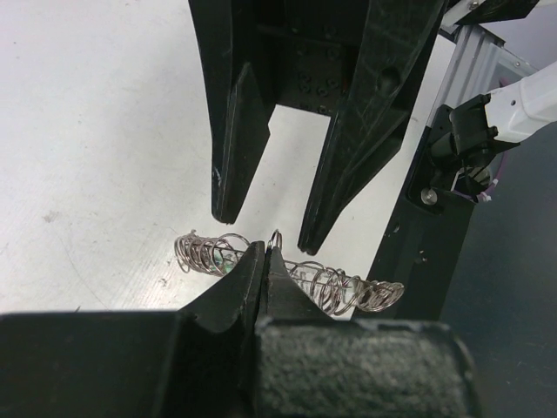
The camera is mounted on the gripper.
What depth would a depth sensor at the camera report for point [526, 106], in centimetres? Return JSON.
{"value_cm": 39.8}
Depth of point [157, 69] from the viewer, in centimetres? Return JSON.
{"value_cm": 52.7}
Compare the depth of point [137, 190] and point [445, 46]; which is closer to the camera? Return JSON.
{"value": "point [137, 190]"}
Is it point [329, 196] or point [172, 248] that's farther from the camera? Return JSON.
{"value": "point [172, 248]"}
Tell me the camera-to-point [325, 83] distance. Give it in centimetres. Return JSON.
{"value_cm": 17.0}
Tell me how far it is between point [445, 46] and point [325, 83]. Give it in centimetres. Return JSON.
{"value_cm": 61.9}
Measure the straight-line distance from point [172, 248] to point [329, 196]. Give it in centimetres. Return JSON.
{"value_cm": 37.9}
